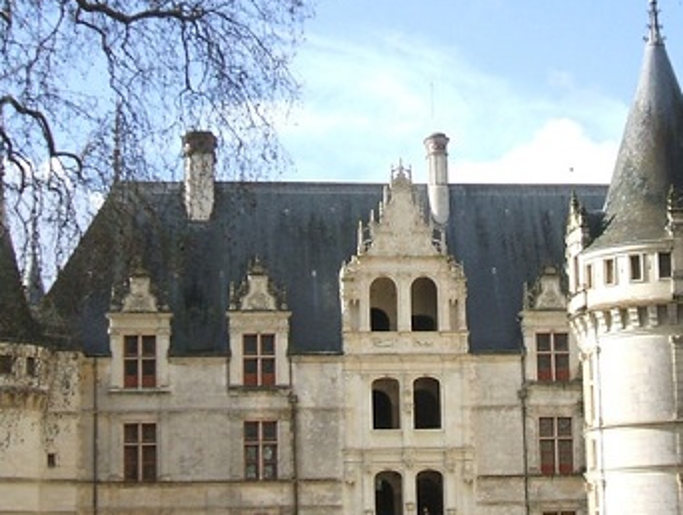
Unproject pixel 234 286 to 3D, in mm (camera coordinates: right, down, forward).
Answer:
(-2869, 783, 44186)

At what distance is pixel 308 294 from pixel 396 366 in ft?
11.2

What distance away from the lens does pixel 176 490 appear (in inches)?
1707

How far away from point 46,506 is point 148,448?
306 cm

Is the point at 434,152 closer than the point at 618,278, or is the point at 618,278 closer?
the point at 618,278

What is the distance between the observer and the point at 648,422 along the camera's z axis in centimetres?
3794

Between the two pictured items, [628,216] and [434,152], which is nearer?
[628,216]

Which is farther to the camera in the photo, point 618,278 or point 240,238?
point 240,238

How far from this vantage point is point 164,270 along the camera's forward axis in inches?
687

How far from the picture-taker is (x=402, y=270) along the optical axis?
44399 millimetres

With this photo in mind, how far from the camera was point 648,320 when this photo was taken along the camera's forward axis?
38.4 metres

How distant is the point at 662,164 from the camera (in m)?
39.9

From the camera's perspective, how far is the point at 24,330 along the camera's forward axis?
792 inches

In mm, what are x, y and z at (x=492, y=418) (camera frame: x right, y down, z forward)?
(4053, 4321, 43813)

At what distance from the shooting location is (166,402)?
144 feet

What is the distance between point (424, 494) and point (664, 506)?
33.2ft

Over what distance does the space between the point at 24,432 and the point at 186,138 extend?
26430 mm

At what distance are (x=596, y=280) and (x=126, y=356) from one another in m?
12.9

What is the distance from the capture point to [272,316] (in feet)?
145

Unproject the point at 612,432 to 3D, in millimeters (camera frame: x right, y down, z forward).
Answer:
(6407, 4135, 38486)

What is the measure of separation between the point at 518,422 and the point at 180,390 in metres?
9.09
